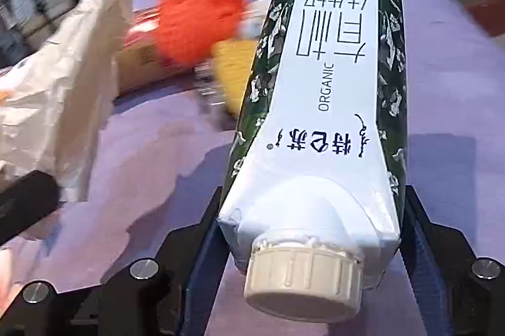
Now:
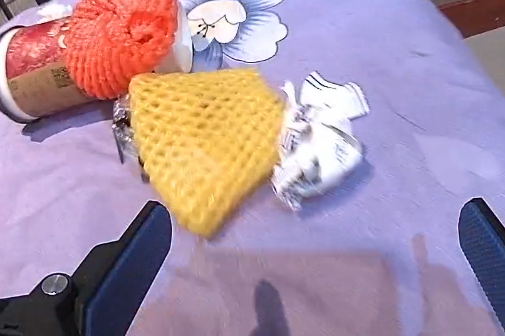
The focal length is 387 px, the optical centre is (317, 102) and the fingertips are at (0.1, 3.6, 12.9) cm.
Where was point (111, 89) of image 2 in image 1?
[196, 55]
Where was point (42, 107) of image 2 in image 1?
[125, 83]
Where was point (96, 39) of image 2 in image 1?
[185, 17]
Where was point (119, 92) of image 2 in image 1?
[202, 57]
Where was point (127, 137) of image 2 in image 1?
[211, 91]
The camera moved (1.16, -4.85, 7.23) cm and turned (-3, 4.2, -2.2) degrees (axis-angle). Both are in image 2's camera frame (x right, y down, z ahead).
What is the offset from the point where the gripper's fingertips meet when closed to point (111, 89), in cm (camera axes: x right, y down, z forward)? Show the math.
Match in image 1: (196, 55)
Lens distortion: large, but it mostly cancels out here
With the camera's turn undone = (196, 55) rotated by (3, -4.2, 2.2) degrees = (165, 27)
Parallax in y = 27 - 89 = -62 px
Pixels from centre = 27 - 102 = -75 px
Depth = (focal length * move down - pixels from centre * move ahead) / parallax = (387 * (-4.85) - (-75) * 7.23) / (-62) = (-1876.95 - (-542.25)) / (-62) = -1334.7 / (-62) = 21.5 cm
Right of the camera ~ -12.7 cm
Down from the camera ~ -0.8 cm
From the fingertips = (right, down, depth) - fingertips = (-12.7, -0.8, 21.5) - (0.1, 3.6, 12.9) = (-12.8, -4.4, 8.6) cm
Would the fingertips close on that exact spot? no
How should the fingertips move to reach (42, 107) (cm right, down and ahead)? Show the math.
Match in image 1: (125, 83)
Lens distortion: too large to triangulate
Estimated depth ~ 24.3 cm
Right of the camera ~ -21.2 cm
Down from the camera ~ 0.4 cm
From the fingertips = (right, down, depth) - fingertips = (-21.2, 0.4, 24.3) - (0.1, 3.6, 12.9) = (-21.3, -3.2, 11.4) cm
Would the fingertips close on that exact spot? no
